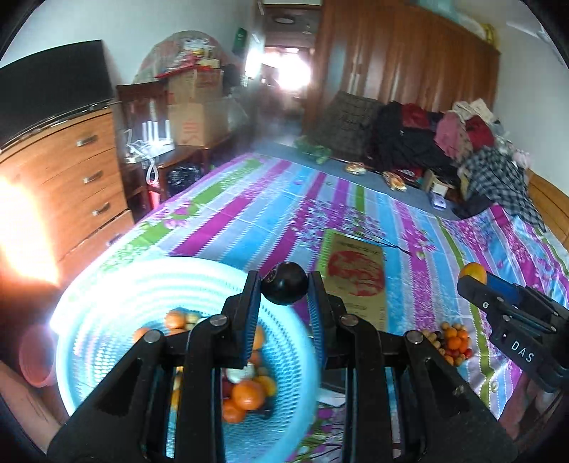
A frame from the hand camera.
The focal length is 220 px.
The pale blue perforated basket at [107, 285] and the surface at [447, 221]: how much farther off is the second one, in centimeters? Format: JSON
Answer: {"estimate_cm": 65.9}
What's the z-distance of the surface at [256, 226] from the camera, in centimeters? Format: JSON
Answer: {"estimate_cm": 61.2}
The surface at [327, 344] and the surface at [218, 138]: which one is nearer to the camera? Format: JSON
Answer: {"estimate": "surface at [327, 344]"}
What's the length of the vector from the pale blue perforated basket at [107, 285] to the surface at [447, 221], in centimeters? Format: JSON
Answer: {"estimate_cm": 132.0}
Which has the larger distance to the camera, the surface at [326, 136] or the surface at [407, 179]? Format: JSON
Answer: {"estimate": "surface at [326, 136]"}
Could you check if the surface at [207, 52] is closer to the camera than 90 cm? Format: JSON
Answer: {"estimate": false}
